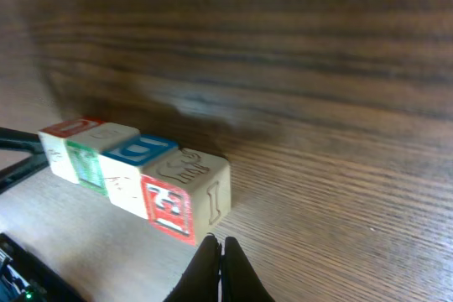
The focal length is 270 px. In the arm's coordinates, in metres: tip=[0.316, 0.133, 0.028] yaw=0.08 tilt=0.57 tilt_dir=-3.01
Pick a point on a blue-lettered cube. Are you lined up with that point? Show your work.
Blue-lettered cube: at (143, 150)
Going straight down, the gripper lands at: (264, 195)
Error right in the picture ≈ -0.057 m
Error up in the picture ≈ 0.015 m
Picture right, in the arm's axes = (cos(yaw), sin(yaw)) = (cos(0.08), sin(0.08)) = (0.997, 0.080)
Picture up, in the arm's axes = (-sin(yaw), cos(yaw)) = (-0.080, 0.997)
Move = error right × picture right + error up × picture up = -0.057 × (0.997, 0.080) + 0.015 × (-0.080, 0.997) = (-0.058, 0.010) m
Target = tip + move = (0.316, 0.133) + (-0.058, 0.010) = (0.258, 0.143) m
Length of the move = √((-0.058)² + 0.010²) = 0.059 m
Lined up (within 0.02 m)? 0.059 ≥ 0.02, so no
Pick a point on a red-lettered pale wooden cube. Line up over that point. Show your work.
Red-lettered pale wooden cube: at (186, 180)
Going straight down, the gripper lands at: (264, 195)
Error right in the picture ≈ -0.024 m
Error up in the picture ≈ 0.013 m
Picture right, in the arm's axes = (cos(yaw), sin(yaw)) = (cos(0.08), sin(0.08)) = (0.997, 0.080)
Picture up, in the arm's axes = (-sin(yaw), cos(yaw)) = (-0.080, 0.997)
Move = error right × picture right + error up × picture up = -0.024 × (0.997, 0.080) + 0.013 × (-0.080, 0.997) = (-0.025, 0.011) m
Target = tip + move = (0.316, 0.133) + (-0.025, 0.011) = (0.291, 0.144) m
Length of the move = √((-0.025)² + 0.011²) = 0.027 m
Lined up before the move (within 0.02 m)? 0.027 ≥ 0.02, so no
